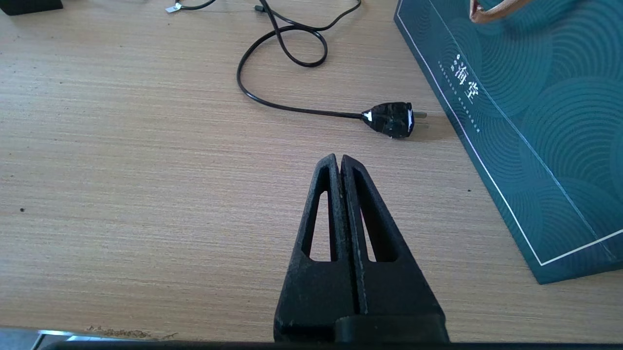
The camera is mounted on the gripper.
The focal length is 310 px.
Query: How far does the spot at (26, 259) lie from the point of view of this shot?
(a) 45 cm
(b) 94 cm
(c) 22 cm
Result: c
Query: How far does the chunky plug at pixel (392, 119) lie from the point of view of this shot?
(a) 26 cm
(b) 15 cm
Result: a
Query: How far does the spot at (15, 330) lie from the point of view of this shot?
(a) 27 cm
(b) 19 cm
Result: b
